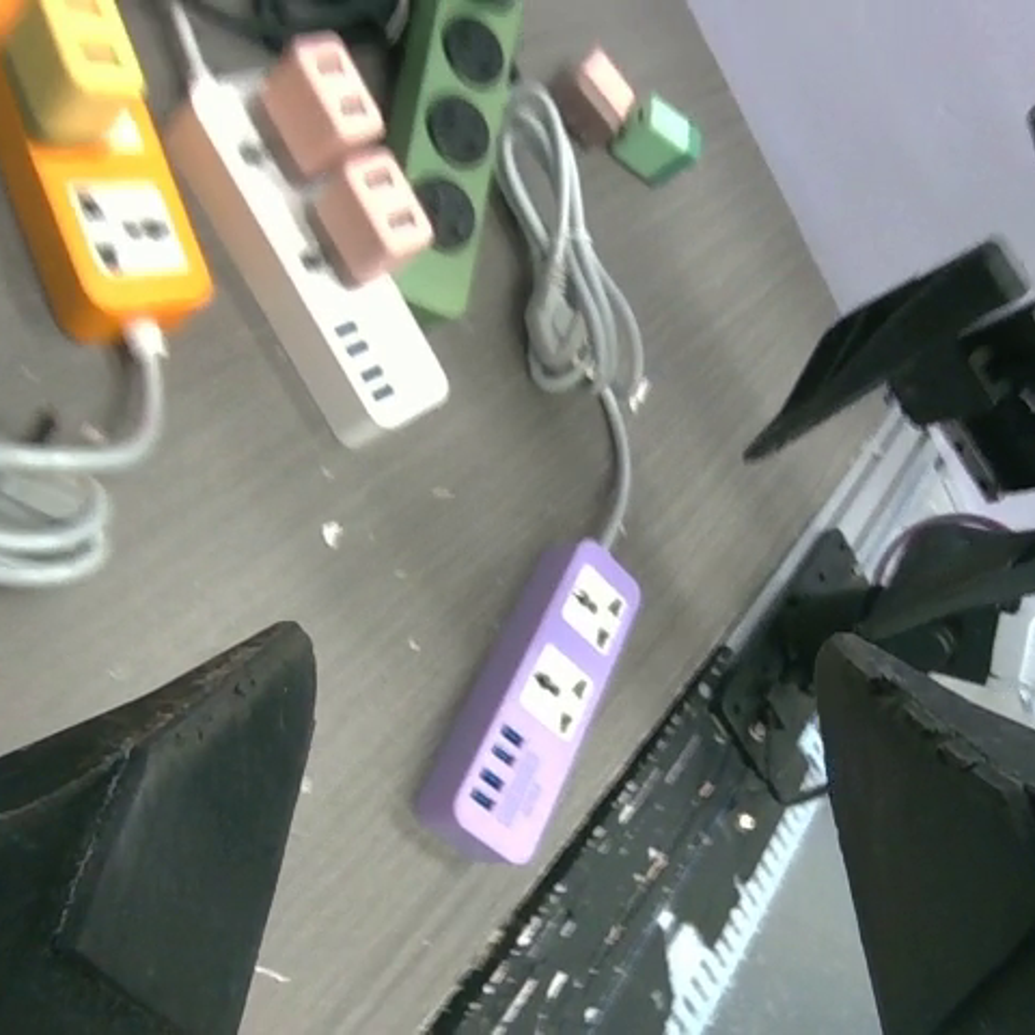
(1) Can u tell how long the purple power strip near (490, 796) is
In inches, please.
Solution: Approx. 6.3 inches
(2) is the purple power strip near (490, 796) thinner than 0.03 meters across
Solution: Nope
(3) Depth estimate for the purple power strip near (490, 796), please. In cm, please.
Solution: Approx. 40.0 centimeters
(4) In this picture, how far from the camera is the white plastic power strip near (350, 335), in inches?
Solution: Approx. 15.7 inches
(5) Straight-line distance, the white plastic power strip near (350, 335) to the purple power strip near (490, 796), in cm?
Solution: Approx. 20.7 centimeters
